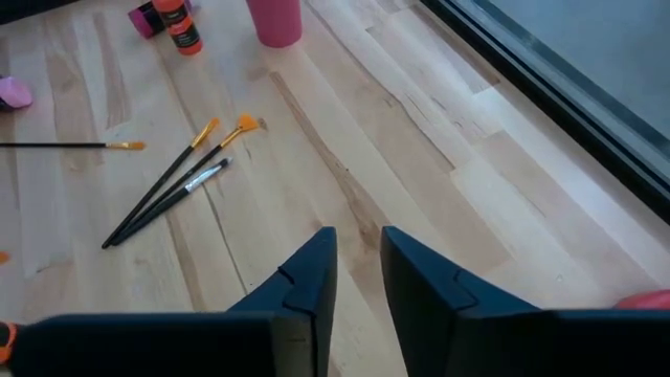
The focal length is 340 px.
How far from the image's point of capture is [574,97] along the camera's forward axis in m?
0.36

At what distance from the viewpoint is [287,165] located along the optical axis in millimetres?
353

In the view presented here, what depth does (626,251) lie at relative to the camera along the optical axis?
29.2cm

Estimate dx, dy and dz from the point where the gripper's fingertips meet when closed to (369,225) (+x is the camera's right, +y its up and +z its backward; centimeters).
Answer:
(2.2, -1.8, -20.8)

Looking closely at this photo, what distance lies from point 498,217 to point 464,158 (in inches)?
2.68

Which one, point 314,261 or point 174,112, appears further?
point 174,112

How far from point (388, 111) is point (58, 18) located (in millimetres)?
509

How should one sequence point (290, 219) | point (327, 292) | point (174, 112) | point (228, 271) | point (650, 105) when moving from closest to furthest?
point (327, 292) < point (228, 271) < point (290, 219) < point (174, 112) < point (650, 105)

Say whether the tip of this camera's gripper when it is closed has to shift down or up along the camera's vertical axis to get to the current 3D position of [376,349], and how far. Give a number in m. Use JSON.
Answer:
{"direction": "down", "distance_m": 0.109}

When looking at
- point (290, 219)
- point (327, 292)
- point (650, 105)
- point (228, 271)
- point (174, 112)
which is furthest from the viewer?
point (650, 105)

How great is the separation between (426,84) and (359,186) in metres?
0.16

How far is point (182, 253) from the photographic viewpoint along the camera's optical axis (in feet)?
1.02

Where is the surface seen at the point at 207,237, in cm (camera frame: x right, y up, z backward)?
(-11.8, -4.8, -31.9)

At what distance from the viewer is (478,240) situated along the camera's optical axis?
30.5 cm

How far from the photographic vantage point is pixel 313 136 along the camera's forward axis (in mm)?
369

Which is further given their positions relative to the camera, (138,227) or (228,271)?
(138,227)

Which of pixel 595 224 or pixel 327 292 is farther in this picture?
pixel 595 224

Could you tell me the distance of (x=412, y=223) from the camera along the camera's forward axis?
0.32m

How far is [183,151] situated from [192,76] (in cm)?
11.6

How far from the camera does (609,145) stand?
32.8 cm

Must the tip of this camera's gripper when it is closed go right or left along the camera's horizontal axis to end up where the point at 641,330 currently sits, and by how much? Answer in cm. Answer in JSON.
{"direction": "right", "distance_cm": 2.1}

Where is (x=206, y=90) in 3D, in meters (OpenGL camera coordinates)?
(-0.152, 0.115, -0.410)

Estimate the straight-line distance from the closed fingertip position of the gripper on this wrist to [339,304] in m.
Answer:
0.19

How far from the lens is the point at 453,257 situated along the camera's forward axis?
29.8cm

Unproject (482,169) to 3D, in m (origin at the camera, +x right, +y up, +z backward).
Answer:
(0.148, 0.017, -0.339)

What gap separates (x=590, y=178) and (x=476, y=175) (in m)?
0.11

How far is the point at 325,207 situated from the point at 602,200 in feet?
0.85
